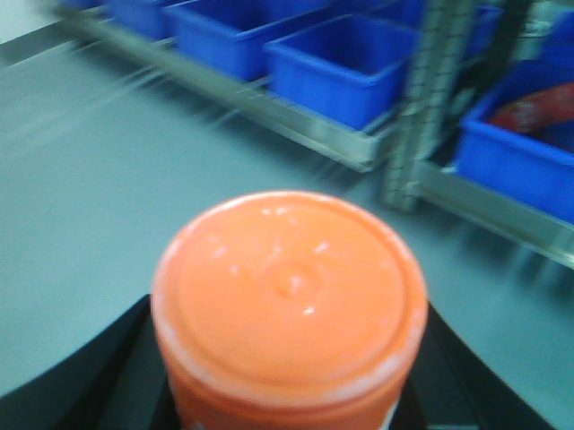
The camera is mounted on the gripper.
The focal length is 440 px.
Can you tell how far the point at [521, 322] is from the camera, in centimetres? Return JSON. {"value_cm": 121.4}
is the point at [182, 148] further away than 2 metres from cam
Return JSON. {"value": false}
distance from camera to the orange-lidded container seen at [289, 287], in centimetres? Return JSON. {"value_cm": 8.9}
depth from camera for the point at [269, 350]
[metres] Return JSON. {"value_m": 0.079}
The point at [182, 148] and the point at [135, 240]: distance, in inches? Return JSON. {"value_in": 18.4}
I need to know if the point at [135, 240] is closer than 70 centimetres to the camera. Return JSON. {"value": false}
